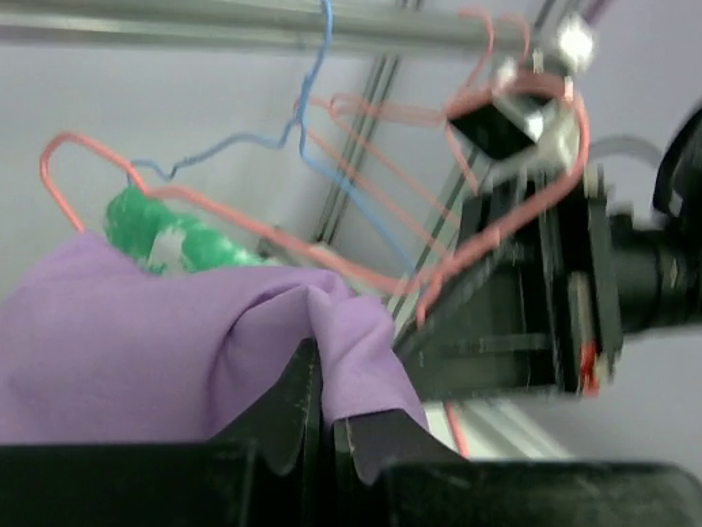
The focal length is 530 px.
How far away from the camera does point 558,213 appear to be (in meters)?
0.24

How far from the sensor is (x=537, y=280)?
0.24 meters

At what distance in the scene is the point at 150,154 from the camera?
68.6cm

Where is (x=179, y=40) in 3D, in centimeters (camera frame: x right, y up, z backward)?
(-9.3, 12.1, -28.7)

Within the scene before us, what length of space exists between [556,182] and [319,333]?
15.8 centimetres

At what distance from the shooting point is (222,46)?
0.31 meters

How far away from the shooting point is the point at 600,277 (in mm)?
230

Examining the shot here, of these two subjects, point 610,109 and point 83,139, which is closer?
point 83,139

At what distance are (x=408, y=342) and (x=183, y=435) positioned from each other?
0.12 metres

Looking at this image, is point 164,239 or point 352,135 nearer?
point 164,239

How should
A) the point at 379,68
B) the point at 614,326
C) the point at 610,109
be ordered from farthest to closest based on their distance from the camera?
the point at 379,68 → the point at 610,109 → the point at 614,326

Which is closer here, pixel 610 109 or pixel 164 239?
pixel 164 239

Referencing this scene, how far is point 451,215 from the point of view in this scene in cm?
72.1

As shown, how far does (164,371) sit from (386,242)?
872 millimetres

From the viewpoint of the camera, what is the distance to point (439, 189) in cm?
89.7

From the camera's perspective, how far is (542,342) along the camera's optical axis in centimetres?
23.7

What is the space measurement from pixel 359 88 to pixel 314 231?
0.996 feet

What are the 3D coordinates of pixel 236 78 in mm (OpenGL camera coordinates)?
(-154, 249, -714)

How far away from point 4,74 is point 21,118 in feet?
0.16

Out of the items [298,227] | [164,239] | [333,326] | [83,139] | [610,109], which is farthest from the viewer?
[298,227]

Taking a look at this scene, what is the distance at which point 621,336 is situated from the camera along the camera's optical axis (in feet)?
0.76

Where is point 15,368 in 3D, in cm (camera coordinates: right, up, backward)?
(-9.5, -3.0, -14.4)

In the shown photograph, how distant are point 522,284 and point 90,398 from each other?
0.19 m
